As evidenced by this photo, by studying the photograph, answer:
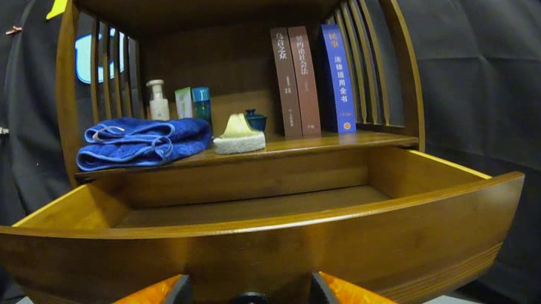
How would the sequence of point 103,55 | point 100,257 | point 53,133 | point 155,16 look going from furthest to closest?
point 53,133
point 155,16
point 103,55
point 100,257

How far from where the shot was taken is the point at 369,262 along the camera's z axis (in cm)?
13.3

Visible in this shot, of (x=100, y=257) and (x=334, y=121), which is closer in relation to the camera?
(x=100, y=257)

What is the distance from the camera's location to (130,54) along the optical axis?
559 millimetres

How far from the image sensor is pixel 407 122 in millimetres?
359

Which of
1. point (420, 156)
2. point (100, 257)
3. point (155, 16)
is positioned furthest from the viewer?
point (155, 16)

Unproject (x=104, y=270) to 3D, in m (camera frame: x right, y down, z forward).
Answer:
(-0.106, 0.085, 0.118)

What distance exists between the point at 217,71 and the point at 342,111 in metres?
0.348

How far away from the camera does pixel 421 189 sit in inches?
11.55

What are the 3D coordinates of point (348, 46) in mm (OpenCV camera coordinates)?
(179, -279, 509)

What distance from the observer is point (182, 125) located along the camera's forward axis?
13.52 inches

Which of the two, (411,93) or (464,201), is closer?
(464,201)

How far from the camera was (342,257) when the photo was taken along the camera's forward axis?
130 millimetres

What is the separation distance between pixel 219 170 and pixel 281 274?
32.3 centimetres

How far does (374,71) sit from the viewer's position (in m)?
0.453

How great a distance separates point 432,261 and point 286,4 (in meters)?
0.629

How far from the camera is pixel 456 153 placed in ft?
2.341

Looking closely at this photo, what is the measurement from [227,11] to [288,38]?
0.633 feet

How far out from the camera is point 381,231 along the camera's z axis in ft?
0.429

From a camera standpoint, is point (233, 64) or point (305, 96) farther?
point (233, 64)

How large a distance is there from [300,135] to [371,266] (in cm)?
38.8

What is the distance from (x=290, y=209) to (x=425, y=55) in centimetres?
86.6

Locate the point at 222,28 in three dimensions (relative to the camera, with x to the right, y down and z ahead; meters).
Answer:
(-0.123, -0.396, 0.605)
